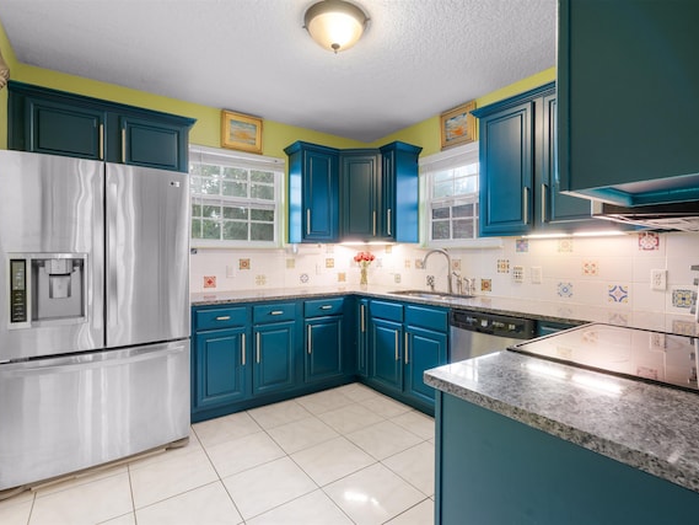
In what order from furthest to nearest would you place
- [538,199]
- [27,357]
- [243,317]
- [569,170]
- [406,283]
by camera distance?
[406,283], [243,317], [538,199], [27,357], [569,170]

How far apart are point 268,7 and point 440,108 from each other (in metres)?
1.81

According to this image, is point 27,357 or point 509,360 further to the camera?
point 27,357

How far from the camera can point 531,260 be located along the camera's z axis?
9.02 feet

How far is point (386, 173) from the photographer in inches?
142

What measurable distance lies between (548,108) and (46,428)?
3391mm

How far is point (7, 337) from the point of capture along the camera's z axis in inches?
76.0

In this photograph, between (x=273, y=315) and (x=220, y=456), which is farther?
(x=273, y=315)

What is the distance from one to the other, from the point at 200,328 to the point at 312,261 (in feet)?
4.76

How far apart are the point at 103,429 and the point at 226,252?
165 cm

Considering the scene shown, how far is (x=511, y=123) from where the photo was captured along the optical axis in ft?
8.24

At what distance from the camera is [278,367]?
3.07 m

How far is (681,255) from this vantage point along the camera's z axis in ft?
6.72

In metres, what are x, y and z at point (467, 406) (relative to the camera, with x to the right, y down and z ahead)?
(0.31, 0.38, 0.96)

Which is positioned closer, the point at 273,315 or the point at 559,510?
the point at 559,510

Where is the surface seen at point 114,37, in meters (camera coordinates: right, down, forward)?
(-1.43, -1.37, 2.34)

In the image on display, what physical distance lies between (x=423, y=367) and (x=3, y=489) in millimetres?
2470

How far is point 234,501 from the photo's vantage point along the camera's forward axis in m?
1.88

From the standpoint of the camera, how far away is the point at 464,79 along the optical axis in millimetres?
2792

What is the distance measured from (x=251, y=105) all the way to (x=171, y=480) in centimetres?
283

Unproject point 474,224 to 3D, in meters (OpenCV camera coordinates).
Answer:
(1.11, -0.34, 3.25)

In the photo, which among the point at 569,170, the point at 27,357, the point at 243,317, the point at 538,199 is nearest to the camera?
the point at 569,170

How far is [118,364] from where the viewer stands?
2.20m
